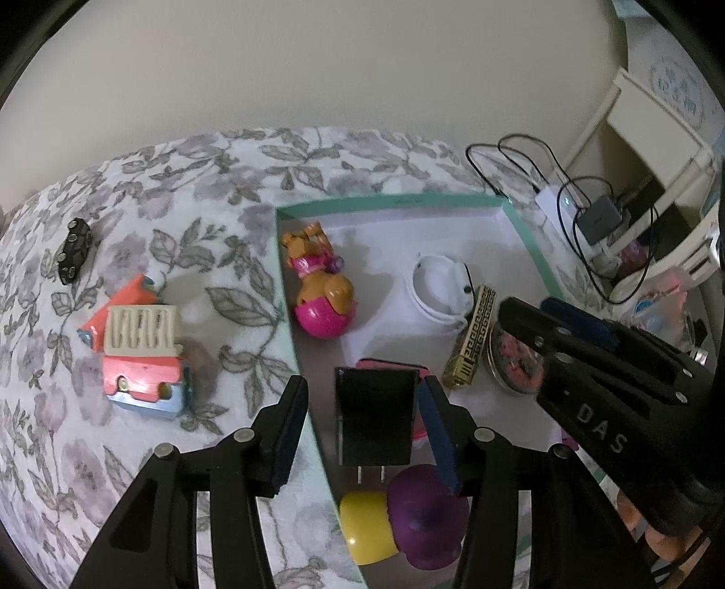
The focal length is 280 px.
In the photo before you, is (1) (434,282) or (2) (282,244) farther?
(1) (434,282)

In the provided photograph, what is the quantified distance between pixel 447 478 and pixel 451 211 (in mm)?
241

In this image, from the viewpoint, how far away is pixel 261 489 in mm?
65

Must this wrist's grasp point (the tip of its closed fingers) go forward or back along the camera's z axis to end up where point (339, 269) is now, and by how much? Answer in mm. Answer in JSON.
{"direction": "forward", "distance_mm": 55}

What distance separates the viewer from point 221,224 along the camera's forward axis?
216mm

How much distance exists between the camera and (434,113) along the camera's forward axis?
32.5 centimetres

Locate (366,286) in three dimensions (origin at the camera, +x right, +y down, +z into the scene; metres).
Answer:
(0.004, -0.019, 0.210)

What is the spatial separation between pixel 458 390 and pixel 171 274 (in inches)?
9.52

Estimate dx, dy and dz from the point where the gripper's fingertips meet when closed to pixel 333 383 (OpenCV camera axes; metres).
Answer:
(-0.018, 0.012, 0.046)

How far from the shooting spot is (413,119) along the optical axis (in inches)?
13.10

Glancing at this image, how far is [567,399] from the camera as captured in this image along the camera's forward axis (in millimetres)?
63

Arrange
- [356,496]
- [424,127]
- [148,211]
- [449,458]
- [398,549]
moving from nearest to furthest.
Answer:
[449,458] → [398,549] → [356,496] → [148,211] → [424,127]

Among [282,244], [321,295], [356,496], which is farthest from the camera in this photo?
[282,244]

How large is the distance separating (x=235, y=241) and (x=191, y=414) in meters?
0.140

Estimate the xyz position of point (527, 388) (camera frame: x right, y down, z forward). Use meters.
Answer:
(0.121, 0.056, 0.172)

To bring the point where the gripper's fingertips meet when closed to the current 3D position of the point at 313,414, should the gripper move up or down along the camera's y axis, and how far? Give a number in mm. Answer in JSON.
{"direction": "down", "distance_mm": 30}

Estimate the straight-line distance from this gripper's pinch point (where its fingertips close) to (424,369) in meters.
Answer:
0.054

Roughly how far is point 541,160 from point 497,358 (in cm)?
45.6

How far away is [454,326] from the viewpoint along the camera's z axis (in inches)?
7.74

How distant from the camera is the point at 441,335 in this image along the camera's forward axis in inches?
7.99

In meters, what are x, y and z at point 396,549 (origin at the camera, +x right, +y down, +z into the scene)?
(0.017, 0.118, 0.100)

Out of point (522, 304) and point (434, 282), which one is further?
point (434, 282)

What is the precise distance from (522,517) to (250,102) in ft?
1.757

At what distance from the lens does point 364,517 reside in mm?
109

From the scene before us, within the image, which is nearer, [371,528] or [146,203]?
[371,528]

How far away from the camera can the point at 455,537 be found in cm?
9.8

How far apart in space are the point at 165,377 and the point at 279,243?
11.8 cm
